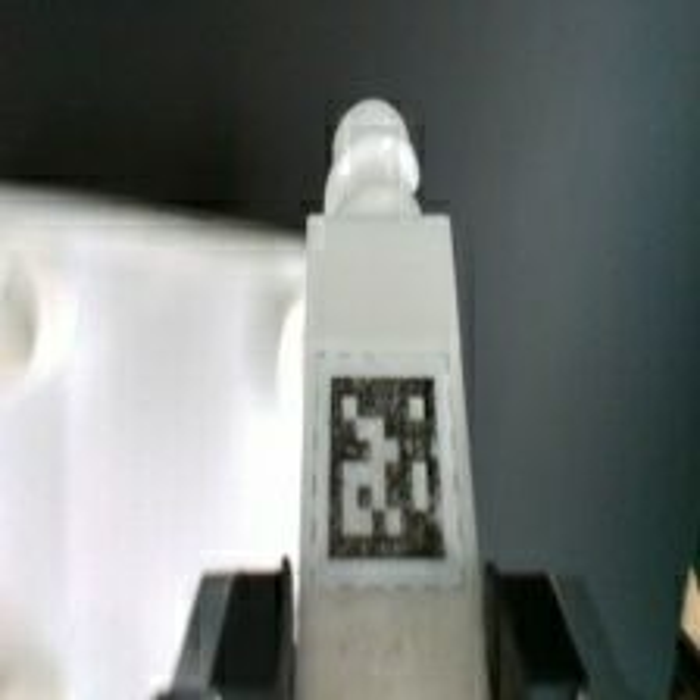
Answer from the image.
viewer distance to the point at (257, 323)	0.211 m
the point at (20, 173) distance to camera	0.195 m
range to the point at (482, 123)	0.215 m
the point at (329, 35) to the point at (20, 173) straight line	0.127 m
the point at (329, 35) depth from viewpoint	0.204 m
